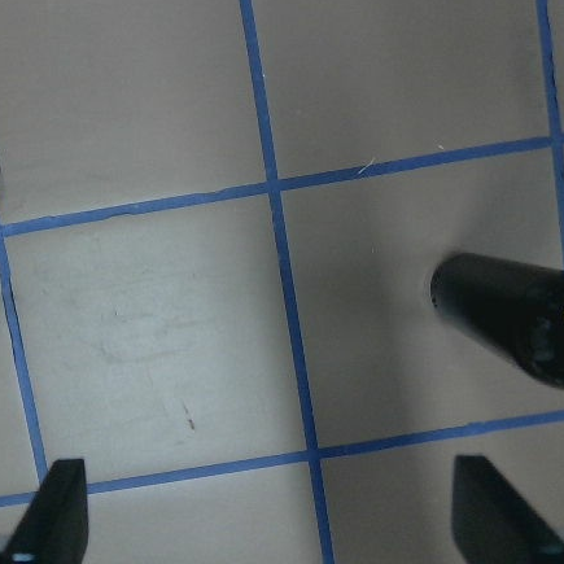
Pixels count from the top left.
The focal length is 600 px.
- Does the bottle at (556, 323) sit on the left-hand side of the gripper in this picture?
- no
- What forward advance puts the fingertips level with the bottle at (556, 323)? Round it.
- Something like 0.18 m.
